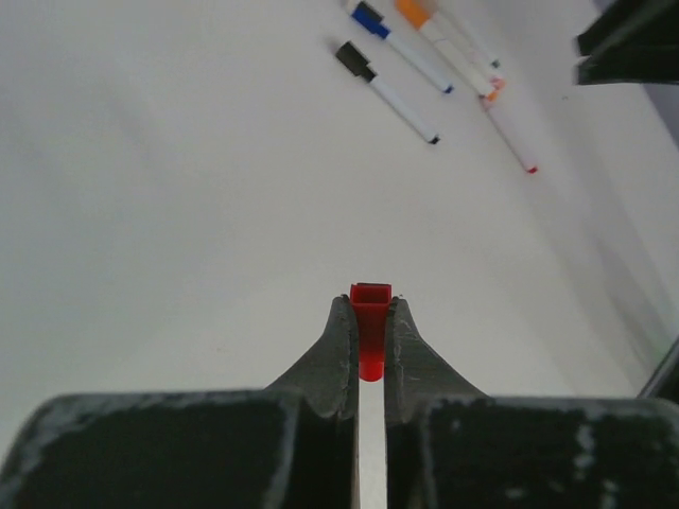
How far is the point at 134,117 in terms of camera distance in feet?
0.913

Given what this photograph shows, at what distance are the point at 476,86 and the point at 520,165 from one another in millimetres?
83

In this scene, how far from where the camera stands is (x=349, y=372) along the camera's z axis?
3.49 inches

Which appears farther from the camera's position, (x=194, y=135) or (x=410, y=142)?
(x=410, y=142)

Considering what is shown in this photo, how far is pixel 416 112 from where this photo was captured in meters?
0.373

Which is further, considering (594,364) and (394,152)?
(594,364)

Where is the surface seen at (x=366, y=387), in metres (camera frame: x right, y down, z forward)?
(0.005, 0.023, 0.079)

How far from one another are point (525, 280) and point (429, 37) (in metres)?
0.230

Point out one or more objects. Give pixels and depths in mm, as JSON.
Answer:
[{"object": "red pen cap", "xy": [370, 329], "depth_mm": 115}]

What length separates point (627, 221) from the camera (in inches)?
17.96

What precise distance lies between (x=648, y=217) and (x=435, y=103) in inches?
11.40

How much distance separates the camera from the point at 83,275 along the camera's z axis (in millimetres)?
245

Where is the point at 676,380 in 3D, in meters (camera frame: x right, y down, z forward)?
(0.324, 0.121, 0.407)

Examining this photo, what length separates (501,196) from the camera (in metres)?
0.386

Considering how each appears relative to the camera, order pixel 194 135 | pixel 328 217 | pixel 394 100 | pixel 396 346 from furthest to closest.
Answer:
pixel 394 100 > pixel 328 217 > pixel 194 135 > pixel 396 346

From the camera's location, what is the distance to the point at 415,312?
318 mm

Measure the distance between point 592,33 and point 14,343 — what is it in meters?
0.389

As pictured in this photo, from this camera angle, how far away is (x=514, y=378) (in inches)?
13.27
